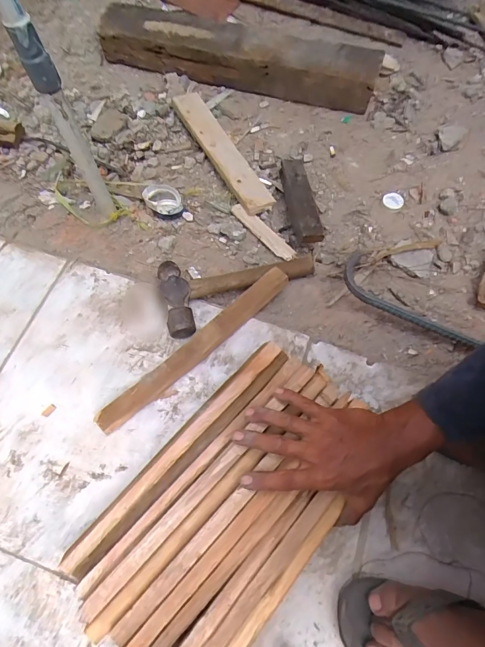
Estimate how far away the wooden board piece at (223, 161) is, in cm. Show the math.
Edges: (180, 95), (264, 211)
Real size across the line of sight ≈ 28.2 cm
Size in the image = √((264 − 180)² + (211 − 95)²) = 143 px
Focal length ≈ 380 px
Distance from the camera = focal length × real size ÷ size in the image = 380 × 28.2 ÷ 143 = 74.9 cm
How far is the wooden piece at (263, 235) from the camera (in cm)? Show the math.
Edges: (233, 205), (292, 259)
Real size across the line of sight ≈ 14.2 cm
Size in the image = √((292 − 233)² + (259 − 205)²) = 80 px
Distance from the camera = focal length × real size ÷ size in the image = 380 × 14.2 ÷ 80 = 67.5 cm
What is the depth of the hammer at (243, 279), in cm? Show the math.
Edges: (157, 278), (313, 273)
Real size across the line of sight ≈ 24.5 cm
Size in the image = √((313 − 157)² + (278 − 273)²) = 156 px
Distance from the camera = focal length × real size ÷ size in the image = 380 × 24.5 ÷ 156 = 59.7 cm
